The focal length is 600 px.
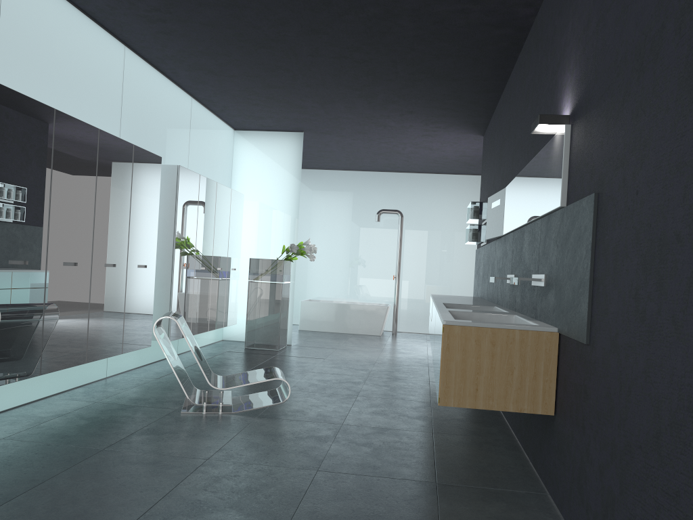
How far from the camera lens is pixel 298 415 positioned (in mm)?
5598

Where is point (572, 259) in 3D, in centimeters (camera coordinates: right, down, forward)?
(134, -8, 356)

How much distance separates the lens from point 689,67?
212cm

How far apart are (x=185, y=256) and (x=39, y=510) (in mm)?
4900

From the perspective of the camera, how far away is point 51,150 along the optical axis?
495 centimetres

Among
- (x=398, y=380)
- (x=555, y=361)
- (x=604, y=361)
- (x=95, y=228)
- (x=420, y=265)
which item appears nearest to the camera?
(x=604, y=361)

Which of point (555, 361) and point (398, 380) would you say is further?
point (398, 380)

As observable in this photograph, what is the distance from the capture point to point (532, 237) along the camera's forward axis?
4.92 m

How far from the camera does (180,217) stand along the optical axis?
7623 millimetres

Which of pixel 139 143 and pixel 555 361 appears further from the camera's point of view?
pixel 139 143

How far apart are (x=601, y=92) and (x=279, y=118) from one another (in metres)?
7.19

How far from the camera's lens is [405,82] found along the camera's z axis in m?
7.59

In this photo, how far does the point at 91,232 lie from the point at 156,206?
1402mm

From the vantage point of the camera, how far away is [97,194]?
5.68 m

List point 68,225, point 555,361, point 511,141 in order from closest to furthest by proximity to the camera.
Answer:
point 555,361 → point 68,225 → point 511,141

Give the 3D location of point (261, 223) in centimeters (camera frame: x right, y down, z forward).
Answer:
(-151, -89, 1068)

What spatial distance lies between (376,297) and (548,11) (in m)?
9.80

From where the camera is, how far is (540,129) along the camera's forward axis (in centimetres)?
409

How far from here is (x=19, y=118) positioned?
4539 millimetres

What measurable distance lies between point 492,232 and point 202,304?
4.16 m

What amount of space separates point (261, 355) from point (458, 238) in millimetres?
6503

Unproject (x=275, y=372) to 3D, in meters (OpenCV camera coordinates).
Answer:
(-0.69, 0.97, 5.87)

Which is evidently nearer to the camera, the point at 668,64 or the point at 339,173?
the point at 668,64
